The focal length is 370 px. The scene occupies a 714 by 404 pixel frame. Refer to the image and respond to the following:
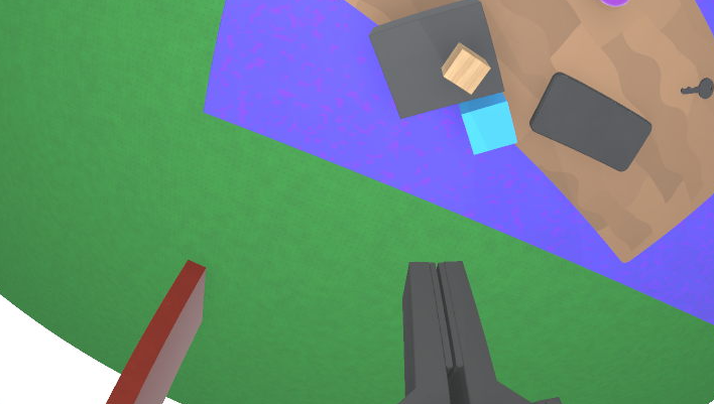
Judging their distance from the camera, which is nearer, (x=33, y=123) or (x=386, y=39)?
(x=386, y=39)

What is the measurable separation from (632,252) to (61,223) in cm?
270.5

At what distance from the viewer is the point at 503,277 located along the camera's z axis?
153.4cm

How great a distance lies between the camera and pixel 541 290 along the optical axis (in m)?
1.555

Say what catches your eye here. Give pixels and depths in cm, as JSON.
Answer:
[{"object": "block", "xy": [465, 69], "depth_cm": 28.9}, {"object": "phone", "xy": [589, 122], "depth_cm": 36.1}, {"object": "box", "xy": [428, 51], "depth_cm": 31.4}, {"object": "key", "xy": [701, 89], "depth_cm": 30.4}]

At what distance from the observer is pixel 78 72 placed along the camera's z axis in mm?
1215

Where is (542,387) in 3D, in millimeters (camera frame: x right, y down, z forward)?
(1261, 1273, 2116)

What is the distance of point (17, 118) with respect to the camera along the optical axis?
1.413 meters

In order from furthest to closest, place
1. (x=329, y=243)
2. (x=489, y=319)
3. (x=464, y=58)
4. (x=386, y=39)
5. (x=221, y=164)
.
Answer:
(x=489, y=319) > (x=329, y=243) > (x=221, y=164) > (x=386, y=39) > (x=464, y=58)

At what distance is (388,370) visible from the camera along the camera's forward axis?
2.140m

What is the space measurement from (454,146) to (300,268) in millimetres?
1364

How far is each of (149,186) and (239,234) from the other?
48.2 centimetres

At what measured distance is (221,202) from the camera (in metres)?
1.511

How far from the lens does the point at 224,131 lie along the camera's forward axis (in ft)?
4.272

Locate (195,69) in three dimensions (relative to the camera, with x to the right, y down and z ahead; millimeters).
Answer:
(-567, -464, 1165)

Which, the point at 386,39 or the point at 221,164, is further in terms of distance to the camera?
the point at 221,164

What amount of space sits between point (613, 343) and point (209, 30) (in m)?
2.560

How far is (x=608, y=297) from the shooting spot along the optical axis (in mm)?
1533
